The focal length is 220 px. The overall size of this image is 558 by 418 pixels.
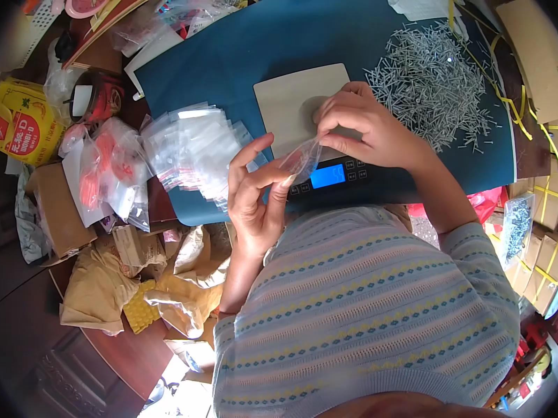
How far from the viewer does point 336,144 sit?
220mm

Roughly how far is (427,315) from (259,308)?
0.580 feet

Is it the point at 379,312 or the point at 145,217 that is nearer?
the point at 379,312

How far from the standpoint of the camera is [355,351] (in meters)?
0.149

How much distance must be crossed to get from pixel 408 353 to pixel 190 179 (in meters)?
0.433

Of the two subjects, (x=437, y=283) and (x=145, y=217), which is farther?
(x=145, y=217)

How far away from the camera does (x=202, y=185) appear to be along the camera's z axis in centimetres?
40.1

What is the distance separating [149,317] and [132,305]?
0.182 meters

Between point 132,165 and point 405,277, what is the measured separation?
0.515m

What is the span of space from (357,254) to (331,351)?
0.104 m

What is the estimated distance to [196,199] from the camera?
0.416 metres

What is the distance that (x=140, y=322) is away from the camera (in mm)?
920

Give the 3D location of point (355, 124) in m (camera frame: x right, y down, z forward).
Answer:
(0.075, -0.083, 0.190)

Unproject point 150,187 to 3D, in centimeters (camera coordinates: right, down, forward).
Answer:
(-29.9, -5.0, 43.5)

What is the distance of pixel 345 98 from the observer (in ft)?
0.655

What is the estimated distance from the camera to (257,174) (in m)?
0.198

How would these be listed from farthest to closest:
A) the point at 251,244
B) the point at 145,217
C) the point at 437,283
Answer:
the point at 145,217 > the point at 251,244 > the point at 437,283

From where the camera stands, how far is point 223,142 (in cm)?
37.8

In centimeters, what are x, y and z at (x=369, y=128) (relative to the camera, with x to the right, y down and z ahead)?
(8.9, -7.9, 18.7)

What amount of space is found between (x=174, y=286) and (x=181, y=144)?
0.550 m

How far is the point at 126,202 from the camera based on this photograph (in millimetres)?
385

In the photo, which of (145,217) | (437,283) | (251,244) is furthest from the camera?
(145,217)
